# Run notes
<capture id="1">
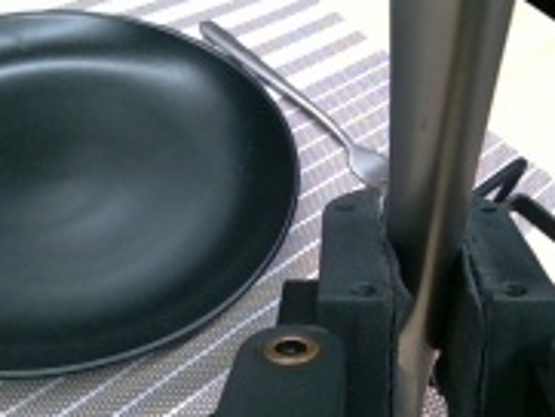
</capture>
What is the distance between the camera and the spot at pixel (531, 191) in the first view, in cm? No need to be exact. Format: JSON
{"estimate_cm": 36}
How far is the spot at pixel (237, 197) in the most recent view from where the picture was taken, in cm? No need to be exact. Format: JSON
{"estimate_cm": 31}
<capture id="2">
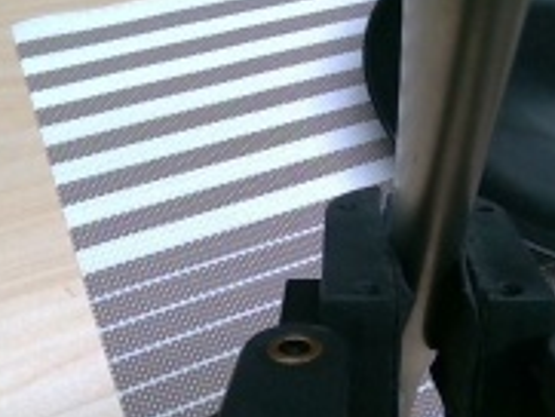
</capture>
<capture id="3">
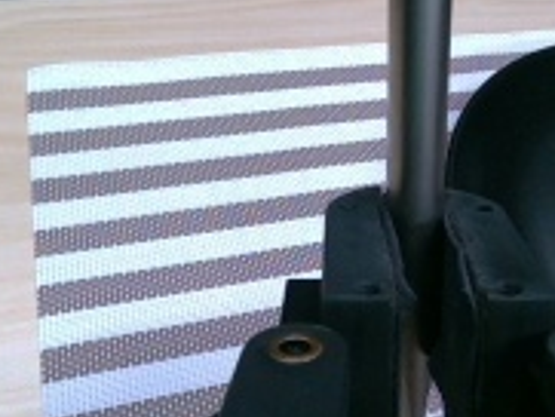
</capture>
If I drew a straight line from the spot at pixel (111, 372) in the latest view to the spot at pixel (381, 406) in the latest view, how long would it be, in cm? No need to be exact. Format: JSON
{"estimate_cm": 14}
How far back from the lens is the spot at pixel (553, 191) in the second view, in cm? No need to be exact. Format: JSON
{"estimate_cm": 27}
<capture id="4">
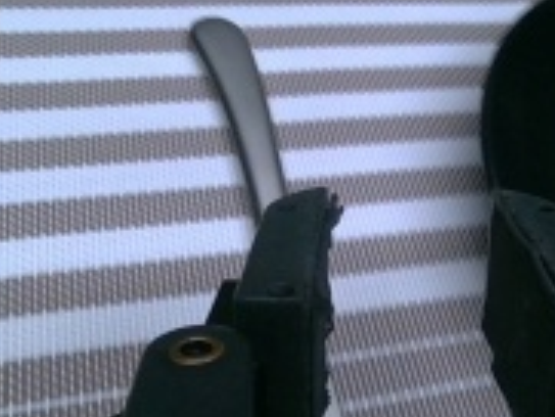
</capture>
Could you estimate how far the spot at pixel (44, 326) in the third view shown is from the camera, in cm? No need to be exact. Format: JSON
{"estimate_cm": 22}
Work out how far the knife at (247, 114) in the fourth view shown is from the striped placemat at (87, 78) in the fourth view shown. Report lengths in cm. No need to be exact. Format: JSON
{"estimate_cm": 5}
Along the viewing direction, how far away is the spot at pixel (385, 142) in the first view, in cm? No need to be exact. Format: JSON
{"estimate_cm": 37}
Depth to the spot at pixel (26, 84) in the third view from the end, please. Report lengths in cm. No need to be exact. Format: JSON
{"estimate_cm": 32}
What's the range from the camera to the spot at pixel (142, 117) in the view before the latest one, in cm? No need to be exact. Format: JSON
{"estimate_cm": 27}
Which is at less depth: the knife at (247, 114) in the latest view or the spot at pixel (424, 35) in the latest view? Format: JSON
{"estimate": "knife at (247, 114) in the latest view"}
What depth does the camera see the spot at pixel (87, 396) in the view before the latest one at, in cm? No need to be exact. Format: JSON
{"estimate_cm": 20}
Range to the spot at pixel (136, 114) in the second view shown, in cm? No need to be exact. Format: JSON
{"estimate_cm": 31}
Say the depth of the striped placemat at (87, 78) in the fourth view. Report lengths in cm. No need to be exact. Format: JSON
{"estimate_cm": 22}
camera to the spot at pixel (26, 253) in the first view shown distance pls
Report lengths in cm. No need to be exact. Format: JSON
{"estimate_cm": 29}
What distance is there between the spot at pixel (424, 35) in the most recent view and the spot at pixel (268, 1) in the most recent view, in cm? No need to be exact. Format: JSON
{"estimate_cm": 6}
